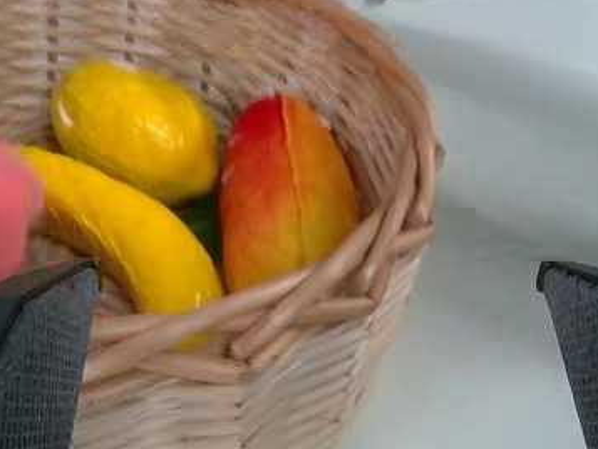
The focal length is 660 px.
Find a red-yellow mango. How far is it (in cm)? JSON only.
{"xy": [287, 195], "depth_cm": 22.1}
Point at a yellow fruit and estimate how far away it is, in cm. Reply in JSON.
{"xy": [136, 126], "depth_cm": 25.3}
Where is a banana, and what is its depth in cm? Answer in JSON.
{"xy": [118, 237], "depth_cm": 22.6}
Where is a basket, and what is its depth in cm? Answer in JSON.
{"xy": [280, 387], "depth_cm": 15.2}
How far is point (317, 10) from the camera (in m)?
0.242
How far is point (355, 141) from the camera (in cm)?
23.5
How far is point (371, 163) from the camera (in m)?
0.226
